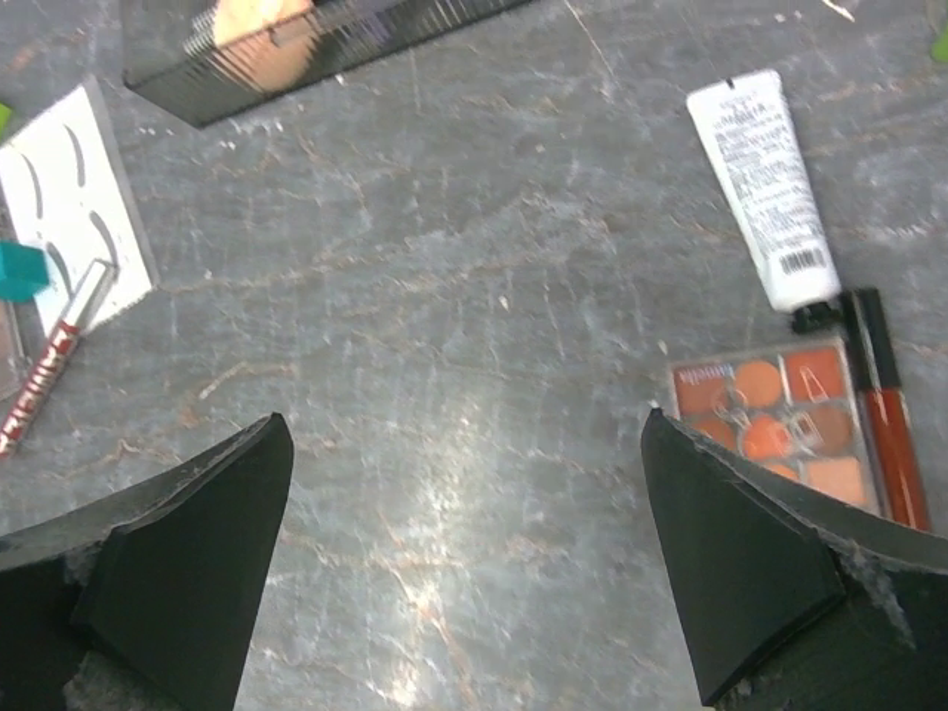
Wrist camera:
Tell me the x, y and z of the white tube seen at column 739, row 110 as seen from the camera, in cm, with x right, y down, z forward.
[11.2, -10.4, 26.7]
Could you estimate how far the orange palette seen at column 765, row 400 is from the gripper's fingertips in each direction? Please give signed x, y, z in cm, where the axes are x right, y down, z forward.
[11.6, 0.0, 10.1]
